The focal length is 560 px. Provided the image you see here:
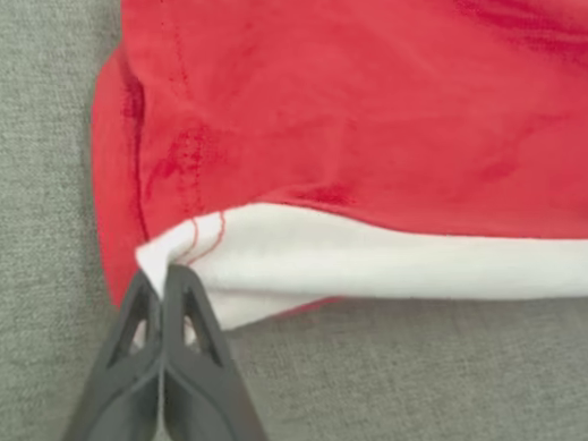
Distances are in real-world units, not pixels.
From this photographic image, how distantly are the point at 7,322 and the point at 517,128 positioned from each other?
177 mm

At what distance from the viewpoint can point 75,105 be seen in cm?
13.7

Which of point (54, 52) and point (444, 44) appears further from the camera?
point (444, 44)

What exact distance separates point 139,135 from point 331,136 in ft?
0.187

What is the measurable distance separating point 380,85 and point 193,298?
0.120 meters

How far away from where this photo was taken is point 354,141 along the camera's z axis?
172mm

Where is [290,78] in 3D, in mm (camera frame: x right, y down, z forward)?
(-2, -42, 171)

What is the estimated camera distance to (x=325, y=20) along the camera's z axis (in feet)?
0.617

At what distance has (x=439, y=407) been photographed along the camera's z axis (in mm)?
152

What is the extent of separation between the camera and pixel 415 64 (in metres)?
0.201

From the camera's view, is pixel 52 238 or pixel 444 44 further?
pixel 444 44

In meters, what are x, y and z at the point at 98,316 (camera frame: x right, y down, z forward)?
(-0.043, 0.021, 0.117)

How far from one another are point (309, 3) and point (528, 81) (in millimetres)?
90

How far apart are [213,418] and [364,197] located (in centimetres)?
10.6

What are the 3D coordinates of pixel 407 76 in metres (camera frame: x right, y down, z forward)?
(0.035, -0.047, 0.196)

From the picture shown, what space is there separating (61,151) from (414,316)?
101 millimetres

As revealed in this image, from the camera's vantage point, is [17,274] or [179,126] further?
[179,126]

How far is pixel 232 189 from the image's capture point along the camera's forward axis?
14.6 cm

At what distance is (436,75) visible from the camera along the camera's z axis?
8.02 inches

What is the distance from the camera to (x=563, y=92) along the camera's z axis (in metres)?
0.233

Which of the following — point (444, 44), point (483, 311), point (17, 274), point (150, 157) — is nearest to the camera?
point (17, 274)

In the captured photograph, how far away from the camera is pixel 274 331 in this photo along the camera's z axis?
0.136 meters

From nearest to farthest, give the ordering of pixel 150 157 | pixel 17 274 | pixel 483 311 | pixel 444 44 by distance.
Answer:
pixel 17 274 < pixel 150 157 < pixel 483 311 < pixel 444 44
